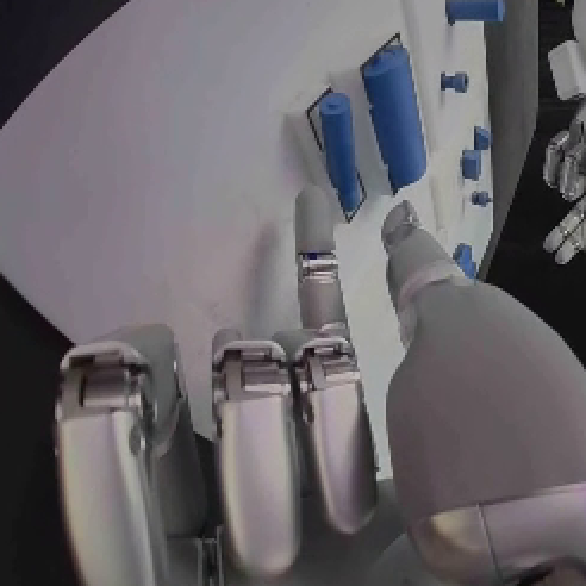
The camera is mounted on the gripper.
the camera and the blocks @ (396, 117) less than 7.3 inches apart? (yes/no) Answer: Yes.
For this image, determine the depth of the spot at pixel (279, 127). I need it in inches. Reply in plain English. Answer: The spot at pixel (279, 127) sits 5.5 inches from the camera.
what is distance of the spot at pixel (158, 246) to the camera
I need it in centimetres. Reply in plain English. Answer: The spot at pixel (158, 246) lies at roughly 11.7 centimetres from the camera.
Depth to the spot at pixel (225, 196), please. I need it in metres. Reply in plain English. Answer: In camera coordinates, the spot at pixel (225, 196) has a depth of 0.131 metres.
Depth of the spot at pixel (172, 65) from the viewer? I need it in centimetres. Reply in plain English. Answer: The distance from the camera to the spot at pixel (172, 65) is 10.3 centimetres.
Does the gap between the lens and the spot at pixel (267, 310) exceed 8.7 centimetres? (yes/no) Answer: Yes.
